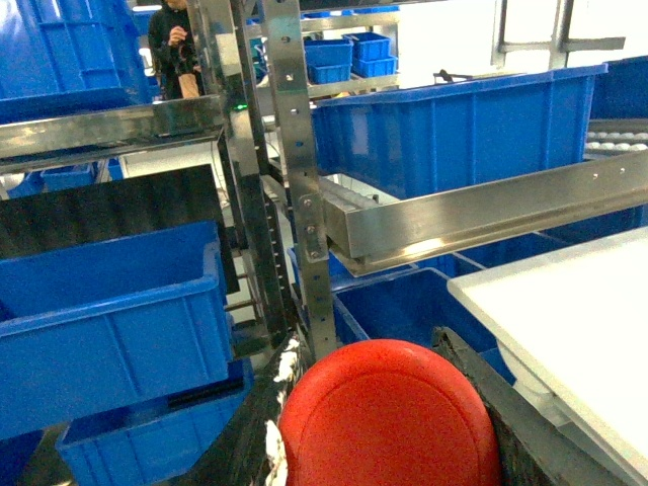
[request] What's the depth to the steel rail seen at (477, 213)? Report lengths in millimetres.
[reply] about 625 mm
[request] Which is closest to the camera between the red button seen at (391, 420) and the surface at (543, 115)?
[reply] the red button seen at (391, 420)
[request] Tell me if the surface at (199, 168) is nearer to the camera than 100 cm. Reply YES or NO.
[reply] YES
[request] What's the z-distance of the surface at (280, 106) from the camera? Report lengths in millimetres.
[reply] about 603 mm
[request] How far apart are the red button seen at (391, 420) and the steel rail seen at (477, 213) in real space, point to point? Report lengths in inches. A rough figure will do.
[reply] about 24 in
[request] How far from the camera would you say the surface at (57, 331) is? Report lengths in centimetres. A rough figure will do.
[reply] about 50 cm
